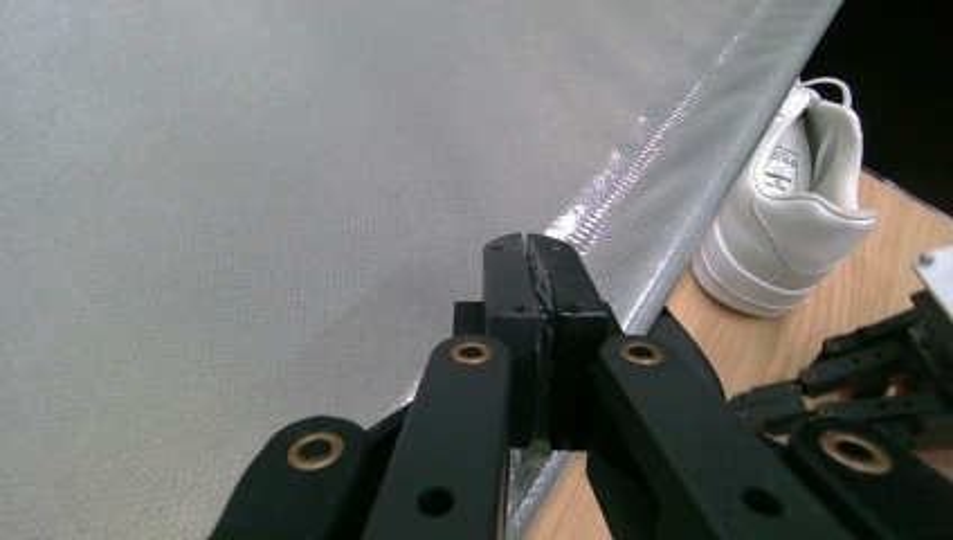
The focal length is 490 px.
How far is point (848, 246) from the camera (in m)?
0.29
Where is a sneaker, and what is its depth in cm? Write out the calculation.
Pixel: (787, 212)
Edge pixels: (739, 310), (857, 116)
Size in pixels = √((857 - 739)² + (310 - 116)²) = 227 px
Physical size ≈ 14.8 cm
Distance = focal length × physical size / size in pixels = 490 × 14.8 / 227 = 31.9 cm
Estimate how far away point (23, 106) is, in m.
0.12
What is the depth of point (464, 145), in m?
0.14
